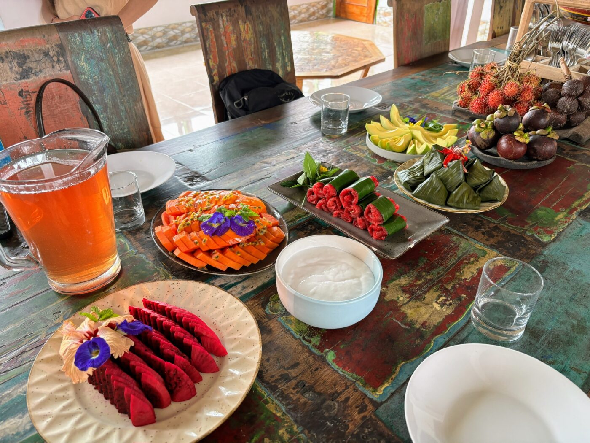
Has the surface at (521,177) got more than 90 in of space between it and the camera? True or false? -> False
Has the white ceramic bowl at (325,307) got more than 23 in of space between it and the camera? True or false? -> True
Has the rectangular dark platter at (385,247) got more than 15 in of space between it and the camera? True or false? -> True
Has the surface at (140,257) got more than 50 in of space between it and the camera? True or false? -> False
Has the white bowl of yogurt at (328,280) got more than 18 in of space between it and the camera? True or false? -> True
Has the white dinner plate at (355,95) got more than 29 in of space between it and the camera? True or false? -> True
